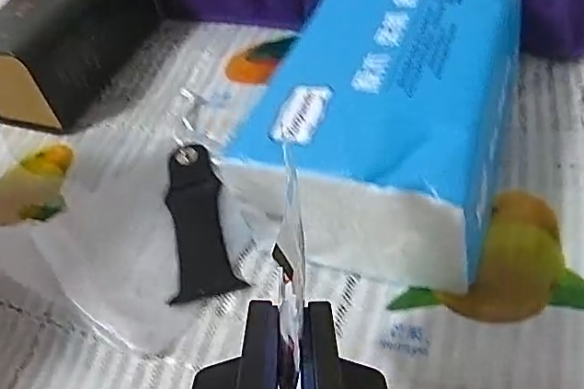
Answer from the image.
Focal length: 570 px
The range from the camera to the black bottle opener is 259 mm.
